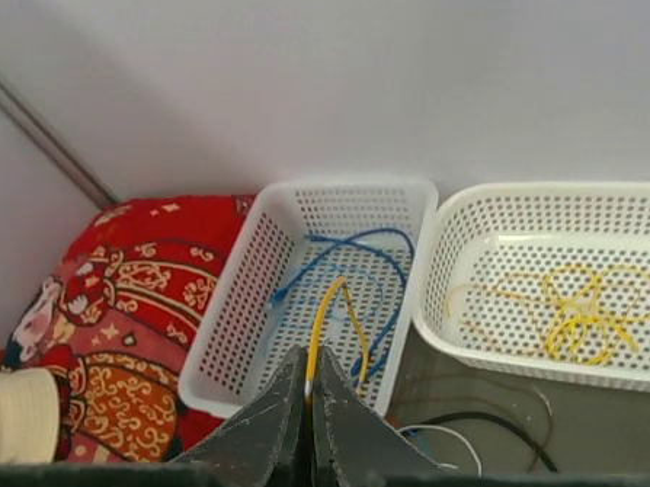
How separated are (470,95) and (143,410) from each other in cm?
51.5

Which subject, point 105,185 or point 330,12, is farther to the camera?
point 105,185

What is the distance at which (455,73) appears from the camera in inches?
23.96

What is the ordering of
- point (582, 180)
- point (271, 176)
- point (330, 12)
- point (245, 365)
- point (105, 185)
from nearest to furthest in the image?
point (330, 12), point (582, 180), point (245, 365), point (271, 176), point (105, 185)

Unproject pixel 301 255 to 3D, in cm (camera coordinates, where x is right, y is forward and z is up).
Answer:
(-3.5, 86.1, -1.8)

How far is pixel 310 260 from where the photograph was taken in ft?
2.778

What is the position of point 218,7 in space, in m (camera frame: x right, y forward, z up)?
(-0.113, 0.622, 0.251)

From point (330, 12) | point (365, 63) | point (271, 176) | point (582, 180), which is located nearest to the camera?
point (330, 12)

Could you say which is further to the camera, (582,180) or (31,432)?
(582,180)

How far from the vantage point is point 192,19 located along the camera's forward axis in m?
0.644

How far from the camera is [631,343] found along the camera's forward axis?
2.045 ft

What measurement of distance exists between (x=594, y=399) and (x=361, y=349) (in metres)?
0.274

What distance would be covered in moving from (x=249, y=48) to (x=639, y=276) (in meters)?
0.525

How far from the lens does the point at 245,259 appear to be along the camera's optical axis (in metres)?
0.779

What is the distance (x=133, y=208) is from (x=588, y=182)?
0.608 meters

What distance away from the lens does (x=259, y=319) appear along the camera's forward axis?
78.8cm

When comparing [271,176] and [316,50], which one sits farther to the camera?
[271,176]

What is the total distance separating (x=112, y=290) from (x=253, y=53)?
33.5 centimetres

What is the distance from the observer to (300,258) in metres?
0.858

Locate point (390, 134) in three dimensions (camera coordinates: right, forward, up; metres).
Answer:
(0.080, 0.707, 0.132)

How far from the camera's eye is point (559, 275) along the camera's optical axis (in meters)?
0.704

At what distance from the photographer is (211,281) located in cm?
74.7

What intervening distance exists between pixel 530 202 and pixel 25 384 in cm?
64.1
